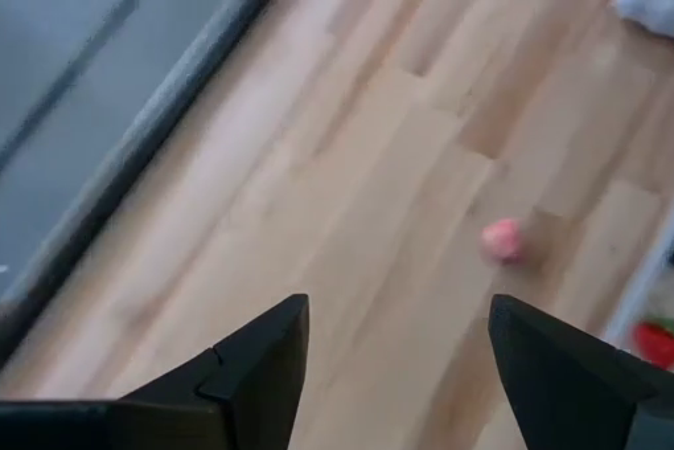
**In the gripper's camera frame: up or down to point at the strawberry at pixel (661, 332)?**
down

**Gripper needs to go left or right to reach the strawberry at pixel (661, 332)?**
right

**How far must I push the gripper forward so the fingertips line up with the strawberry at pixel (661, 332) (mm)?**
140 millimetres

